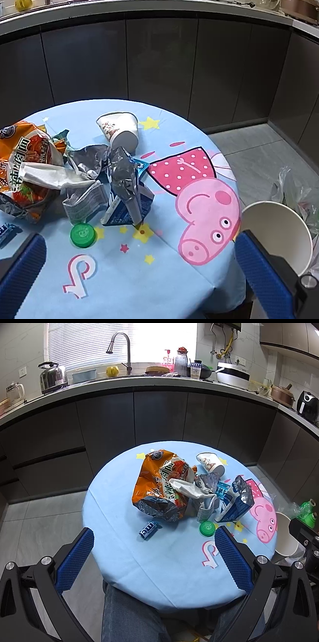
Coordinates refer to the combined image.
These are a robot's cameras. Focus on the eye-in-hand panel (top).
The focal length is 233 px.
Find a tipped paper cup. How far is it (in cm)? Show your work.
Pixel: (120, 131)
Edge pixels: (103, 133), (138, 133)
Size in pixels = 138 − 103 = 35 px
Physical size ≈ 6.5 cm
Distance from the camera = focal length × physical size / size in pixels = 233 × 6.5 / 35 = 43.3 cm
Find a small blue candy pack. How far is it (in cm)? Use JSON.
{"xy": [4, 234], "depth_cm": 29.9}
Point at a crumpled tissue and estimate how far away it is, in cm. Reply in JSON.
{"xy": [47, 176], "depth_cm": 31.6}
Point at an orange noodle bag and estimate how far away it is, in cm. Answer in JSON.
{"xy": [20, 169], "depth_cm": 30.4}
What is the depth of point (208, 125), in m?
1.343
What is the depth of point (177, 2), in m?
0.781
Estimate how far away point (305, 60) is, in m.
1.000
